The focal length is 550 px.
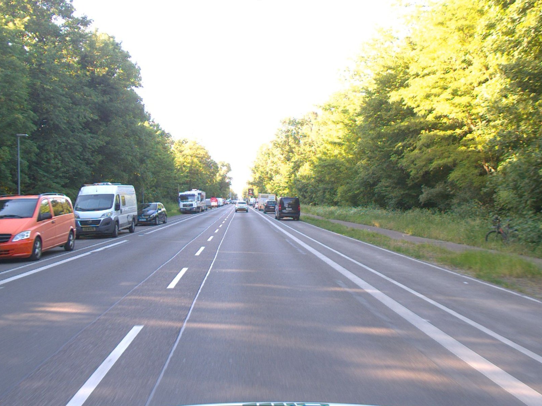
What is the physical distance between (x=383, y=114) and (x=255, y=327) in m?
29.9

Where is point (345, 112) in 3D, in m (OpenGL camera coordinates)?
(7.66, 8.87, -56.44)

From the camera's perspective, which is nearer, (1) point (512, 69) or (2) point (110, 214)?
(1) point (512, 69)

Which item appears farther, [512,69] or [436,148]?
[436,148]

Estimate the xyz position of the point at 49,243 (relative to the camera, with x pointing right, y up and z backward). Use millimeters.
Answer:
(-6713, -1176, -16396)

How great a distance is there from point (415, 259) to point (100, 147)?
121 ft

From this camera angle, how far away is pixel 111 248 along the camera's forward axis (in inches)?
751

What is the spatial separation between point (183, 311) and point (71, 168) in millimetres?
32594

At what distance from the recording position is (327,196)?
63.0 metres

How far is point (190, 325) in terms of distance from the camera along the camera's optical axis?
22.2 feet

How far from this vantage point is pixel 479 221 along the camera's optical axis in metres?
21.7

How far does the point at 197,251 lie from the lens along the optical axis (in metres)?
16.7

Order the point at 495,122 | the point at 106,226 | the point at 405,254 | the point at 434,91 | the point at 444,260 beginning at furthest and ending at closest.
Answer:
the point at 434,91 → the point at 106,226 → the point at 495,122 → the point at 405,254 → the point at 444,260

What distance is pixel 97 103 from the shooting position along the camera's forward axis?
4230 cm

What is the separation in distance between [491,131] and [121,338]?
19921mm

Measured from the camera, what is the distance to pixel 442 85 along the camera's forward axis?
26945 mm

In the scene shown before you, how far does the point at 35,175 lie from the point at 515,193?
98.0 ft

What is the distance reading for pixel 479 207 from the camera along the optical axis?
2489 centimetres

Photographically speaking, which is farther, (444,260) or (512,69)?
(512,69)

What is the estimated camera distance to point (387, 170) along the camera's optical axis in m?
34.0

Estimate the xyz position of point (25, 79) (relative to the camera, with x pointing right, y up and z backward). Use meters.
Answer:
(-14.04, 6.78, -30.97)

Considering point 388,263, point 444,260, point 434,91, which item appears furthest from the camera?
point 434,91

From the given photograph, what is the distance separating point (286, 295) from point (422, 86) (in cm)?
2108
